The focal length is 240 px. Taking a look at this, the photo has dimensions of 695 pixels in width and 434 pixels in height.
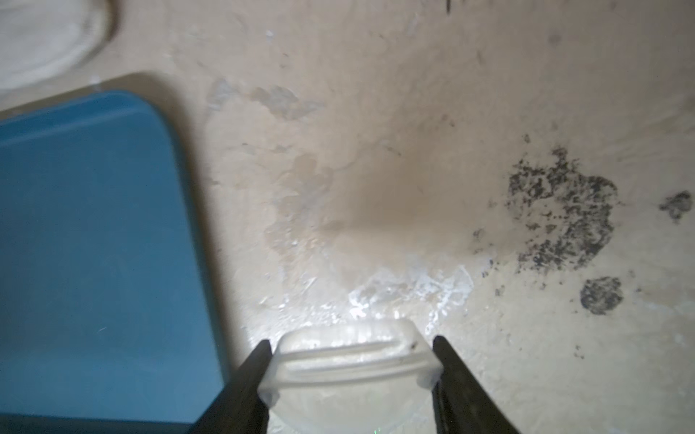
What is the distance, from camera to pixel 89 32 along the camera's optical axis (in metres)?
0.133

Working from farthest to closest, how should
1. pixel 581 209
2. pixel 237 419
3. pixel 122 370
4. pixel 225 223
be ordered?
1. pixel 122 370
2. pixel 225 223
3. pixel 581 209
4. pixel 237 419

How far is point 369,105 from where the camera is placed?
0.419 feet

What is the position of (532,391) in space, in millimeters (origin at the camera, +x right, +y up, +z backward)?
(103, -90, -134)

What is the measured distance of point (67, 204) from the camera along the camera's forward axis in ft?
0.545

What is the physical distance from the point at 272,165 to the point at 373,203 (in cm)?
6.2

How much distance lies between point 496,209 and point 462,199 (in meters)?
0.017

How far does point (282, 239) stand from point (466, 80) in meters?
0.125

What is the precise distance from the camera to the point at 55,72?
0.147 meters

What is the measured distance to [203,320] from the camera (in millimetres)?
159

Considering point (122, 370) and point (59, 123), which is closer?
point (59, 123)

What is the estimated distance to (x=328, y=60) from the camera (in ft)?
0.421

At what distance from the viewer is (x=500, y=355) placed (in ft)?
0.441

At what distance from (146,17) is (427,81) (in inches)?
6.47

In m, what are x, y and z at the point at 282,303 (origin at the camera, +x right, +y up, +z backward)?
(-0.039, -0.051, -0.152)

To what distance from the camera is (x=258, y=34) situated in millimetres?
132

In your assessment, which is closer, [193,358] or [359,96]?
[359,96]
